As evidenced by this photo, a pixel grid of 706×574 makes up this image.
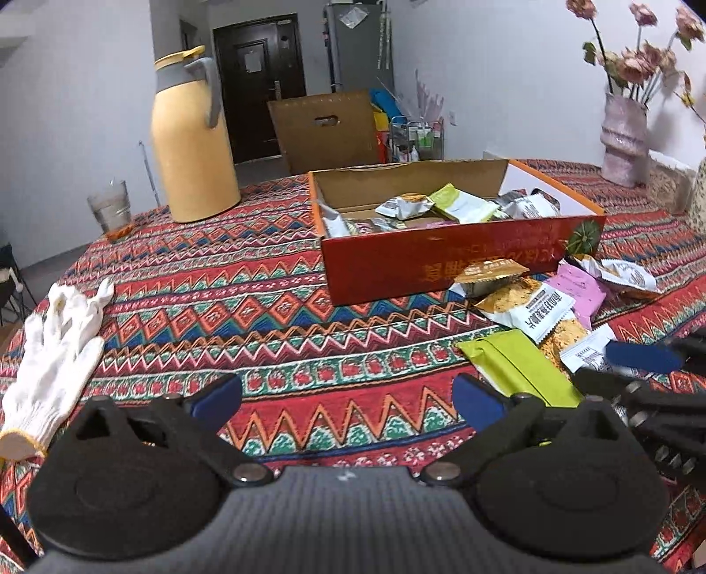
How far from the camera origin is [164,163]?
476 millimetres

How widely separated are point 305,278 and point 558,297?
25.0 centimetres

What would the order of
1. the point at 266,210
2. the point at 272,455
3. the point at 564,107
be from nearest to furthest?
the point at 272,455
the point at 266,210
the point at 564,107

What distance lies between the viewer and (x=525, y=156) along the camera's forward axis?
3.950 feet

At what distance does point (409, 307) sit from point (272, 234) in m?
0.246

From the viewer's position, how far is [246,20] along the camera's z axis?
3.182 m

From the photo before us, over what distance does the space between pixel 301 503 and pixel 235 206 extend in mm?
598

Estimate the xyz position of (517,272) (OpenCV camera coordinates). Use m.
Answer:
(0.138, -0.018, 0.244)

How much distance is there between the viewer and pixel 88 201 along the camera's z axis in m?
0.466

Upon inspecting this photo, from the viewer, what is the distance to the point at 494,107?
1.313 metres

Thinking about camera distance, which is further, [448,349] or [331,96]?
[331,96]

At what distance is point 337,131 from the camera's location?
112.2 cm

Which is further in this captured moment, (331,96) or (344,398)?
(331,96)

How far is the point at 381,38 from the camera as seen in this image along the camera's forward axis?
2341 millimetres

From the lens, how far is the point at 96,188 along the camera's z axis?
2.210m

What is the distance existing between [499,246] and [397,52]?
2.902 meters

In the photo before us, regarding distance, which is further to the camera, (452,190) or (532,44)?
(532,44)

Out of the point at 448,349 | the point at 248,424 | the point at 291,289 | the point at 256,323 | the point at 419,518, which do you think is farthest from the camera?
the point at 291,289

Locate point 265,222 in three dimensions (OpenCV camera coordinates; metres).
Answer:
(-0.126, -0.110, 0.484)

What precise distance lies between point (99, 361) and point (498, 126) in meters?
1.708

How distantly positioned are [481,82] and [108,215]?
1.707m

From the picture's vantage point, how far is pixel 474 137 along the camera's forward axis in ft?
5.214

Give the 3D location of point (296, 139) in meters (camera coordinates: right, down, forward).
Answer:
(-0.184, -0.553, 1.075)
